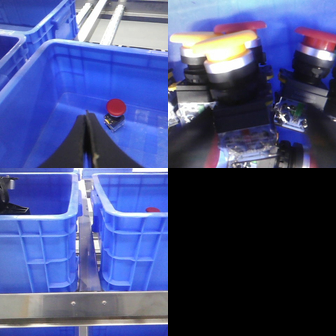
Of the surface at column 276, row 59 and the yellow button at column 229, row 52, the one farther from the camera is the surface at column 276, row 59.
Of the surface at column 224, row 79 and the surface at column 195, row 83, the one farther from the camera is the surface at column 195, row 83.
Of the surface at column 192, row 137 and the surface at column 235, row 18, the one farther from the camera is the surface at column 235, row 18.
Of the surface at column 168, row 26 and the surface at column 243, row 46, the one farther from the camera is the surface at column 168, row 26.
